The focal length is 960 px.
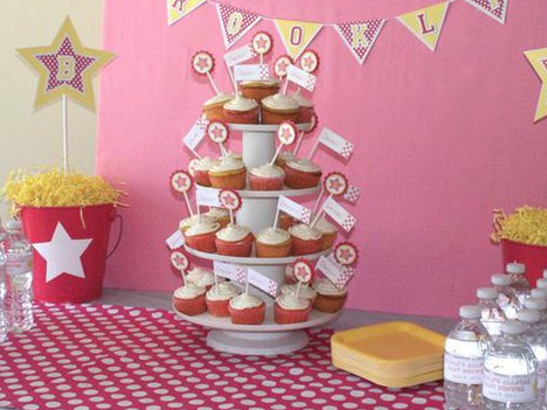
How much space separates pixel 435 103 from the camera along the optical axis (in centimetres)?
269

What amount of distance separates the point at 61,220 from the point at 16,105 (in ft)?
2.52

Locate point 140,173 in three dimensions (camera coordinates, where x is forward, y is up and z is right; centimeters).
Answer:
(299, 10, -42)

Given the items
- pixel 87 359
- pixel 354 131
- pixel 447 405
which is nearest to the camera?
pixel 447 405

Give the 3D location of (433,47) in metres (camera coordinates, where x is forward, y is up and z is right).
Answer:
(2.68, 0.44, 0.44)

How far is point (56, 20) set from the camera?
3143 millimetres

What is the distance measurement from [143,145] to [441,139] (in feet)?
3.02

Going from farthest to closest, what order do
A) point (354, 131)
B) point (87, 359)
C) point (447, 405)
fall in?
point (354, 131) > point (87, 359) > point (447, 405)

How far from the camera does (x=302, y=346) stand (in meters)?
2.30

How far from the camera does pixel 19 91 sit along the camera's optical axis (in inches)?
127

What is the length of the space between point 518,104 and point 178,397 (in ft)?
4.19

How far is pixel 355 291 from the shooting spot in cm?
283

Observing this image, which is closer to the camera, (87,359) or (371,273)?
(87,359)

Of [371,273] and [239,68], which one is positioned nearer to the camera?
[239,68]

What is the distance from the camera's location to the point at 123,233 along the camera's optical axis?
3007mm

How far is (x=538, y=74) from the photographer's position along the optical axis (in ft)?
8.24

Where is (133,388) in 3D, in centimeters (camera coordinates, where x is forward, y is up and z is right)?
(202, -39, -30)

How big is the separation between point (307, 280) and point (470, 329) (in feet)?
1.72

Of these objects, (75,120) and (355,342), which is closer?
(355,342)

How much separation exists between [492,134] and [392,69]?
334 mm

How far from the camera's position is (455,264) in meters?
2.72

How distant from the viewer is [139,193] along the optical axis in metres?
3.00

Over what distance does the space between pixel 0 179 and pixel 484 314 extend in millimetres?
2049
